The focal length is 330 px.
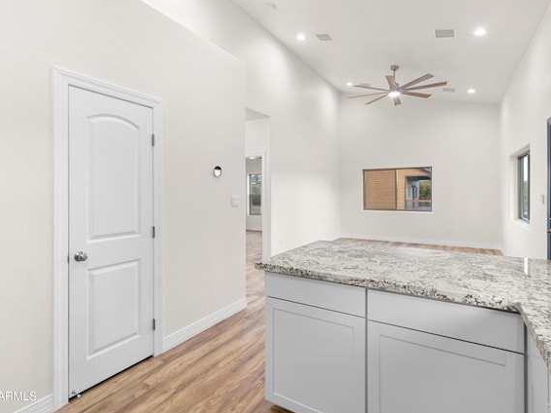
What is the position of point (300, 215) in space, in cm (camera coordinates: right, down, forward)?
(52, 19, 682)

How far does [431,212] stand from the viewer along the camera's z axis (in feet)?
26.8

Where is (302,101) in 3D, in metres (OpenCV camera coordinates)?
(0.56, -2.13, 6.82)

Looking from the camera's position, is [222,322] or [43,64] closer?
[43,64]

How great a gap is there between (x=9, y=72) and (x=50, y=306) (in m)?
1.37

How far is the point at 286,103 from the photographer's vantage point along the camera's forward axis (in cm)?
616

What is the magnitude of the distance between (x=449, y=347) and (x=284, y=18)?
16.4 ft

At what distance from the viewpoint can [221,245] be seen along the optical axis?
11.4ft

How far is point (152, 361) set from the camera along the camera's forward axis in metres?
2.62

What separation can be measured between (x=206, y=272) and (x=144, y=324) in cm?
77

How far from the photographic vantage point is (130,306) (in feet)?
8.32

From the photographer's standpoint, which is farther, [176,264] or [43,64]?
[176,264]

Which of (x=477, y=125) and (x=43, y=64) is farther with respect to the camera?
(x=477, y=125)

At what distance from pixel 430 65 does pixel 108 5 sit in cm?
513

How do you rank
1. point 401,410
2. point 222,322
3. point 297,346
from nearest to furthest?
point 401,410 < point 297,346 < point 222,322

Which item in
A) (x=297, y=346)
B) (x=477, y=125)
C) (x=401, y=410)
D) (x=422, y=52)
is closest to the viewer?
(x=401, y=410)

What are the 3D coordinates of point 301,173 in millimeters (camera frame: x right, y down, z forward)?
(540, -664, 6820)

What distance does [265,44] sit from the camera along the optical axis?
5.46 meters

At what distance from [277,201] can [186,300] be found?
3.11 metres

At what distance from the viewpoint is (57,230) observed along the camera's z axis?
2083 mm

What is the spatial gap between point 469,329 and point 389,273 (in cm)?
41

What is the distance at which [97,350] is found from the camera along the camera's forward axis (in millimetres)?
2312

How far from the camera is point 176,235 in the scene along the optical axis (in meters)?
2.93
